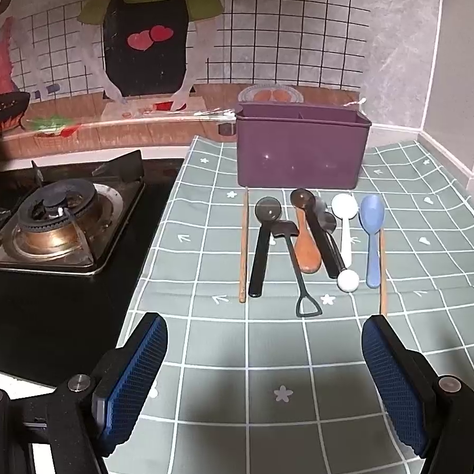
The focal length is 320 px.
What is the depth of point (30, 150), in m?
0.566
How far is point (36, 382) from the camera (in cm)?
19.6
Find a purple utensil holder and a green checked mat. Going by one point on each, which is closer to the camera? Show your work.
Purple utensil holder: pixel (302, 152), depth ~ 43.5 cm
Green checked mat: pixel (262, 381), depth ~ 22.7 cm
Compare the depths: 22.7 < 43.5
Closer to the camera: green checked mat
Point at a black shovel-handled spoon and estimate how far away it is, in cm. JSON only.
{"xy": [298, 268], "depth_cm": 32.9}
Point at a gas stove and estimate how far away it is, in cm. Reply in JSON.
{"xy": [52, 223], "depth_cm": 31.9}
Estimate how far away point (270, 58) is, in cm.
51.6
